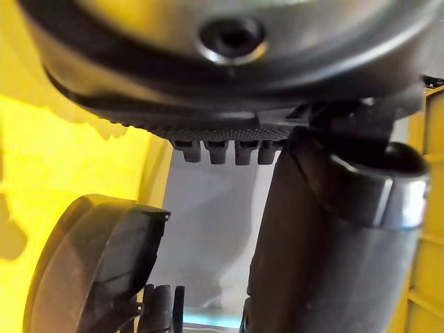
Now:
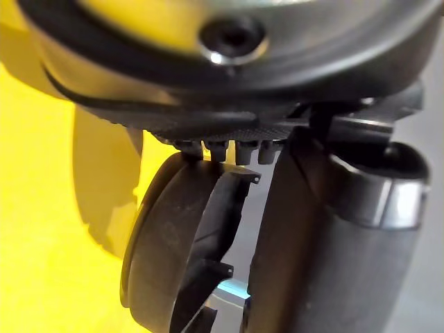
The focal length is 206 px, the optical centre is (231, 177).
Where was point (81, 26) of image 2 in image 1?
on the gripper
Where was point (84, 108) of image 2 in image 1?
on the gripper
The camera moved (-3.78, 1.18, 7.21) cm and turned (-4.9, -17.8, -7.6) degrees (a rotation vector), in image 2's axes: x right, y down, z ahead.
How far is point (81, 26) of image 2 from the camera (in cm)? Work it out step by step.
In image 1: it moves with the camera, so can't triangulate
Estimated depth ~ 4.2 cm
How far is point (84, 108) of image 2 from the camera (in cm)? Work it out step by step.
In image 1: it moves with the camera, so can't triangulate
Estimated depth ~ 6.2 cm
